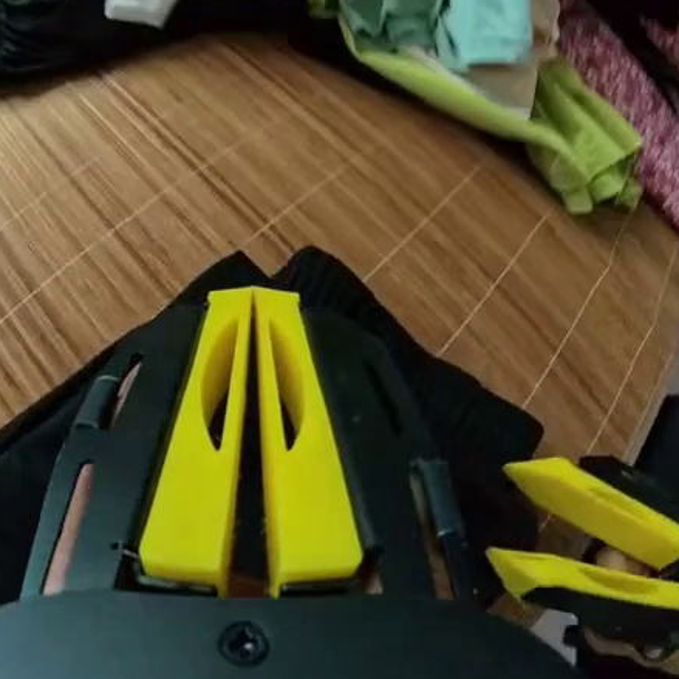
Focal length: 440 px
[request] What's the distance from my viewpoint to the surface at column 27, row 6? A rough figure will do. Reply in plain English.
[reply] Somewhere near 203 millimetres.
[request] What's the distance to the surface at column 45, row 99 from the camera position? A rough figure will do. Reply in plain English.
[reply] 233 millimetres, roughly.
[request] In terms of distance from the camera, does the surface at column 249, row 232 exceed the surface at column 197, row 480?
[reply] Yes
